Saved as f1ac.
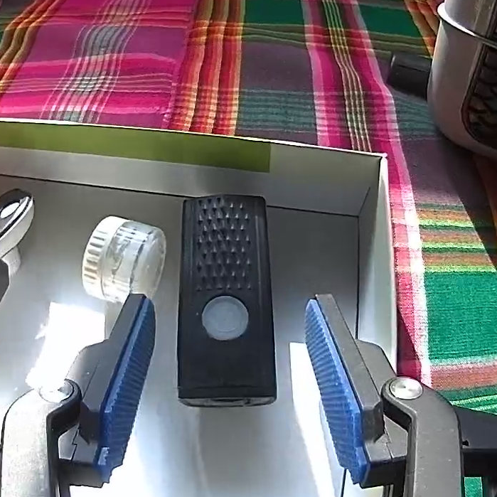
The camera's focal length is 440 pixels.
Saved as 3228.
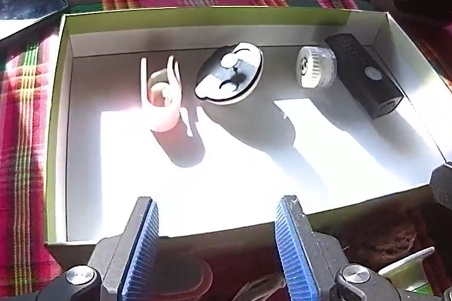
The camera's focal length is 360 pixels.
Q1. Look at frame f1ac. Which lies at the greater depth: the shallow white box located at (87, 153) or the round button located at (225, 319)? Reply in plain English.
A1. The shallow white box is the more distant one.

